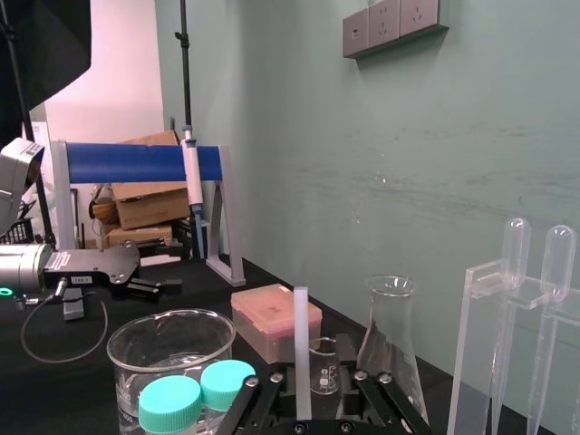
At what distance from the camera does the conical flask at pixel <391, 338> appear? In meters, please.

About 0.299 m.

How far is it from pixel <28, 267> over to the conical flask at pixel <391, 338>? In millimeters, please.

About 381 mm.

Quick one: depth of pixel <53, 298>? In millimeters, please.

About 387 mm.

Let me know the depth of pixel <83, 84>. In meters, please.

About 2.259 m.

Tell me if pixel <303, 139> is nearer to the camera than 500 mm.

Nope.

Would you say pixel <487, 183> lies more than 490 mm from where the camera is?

Yep.

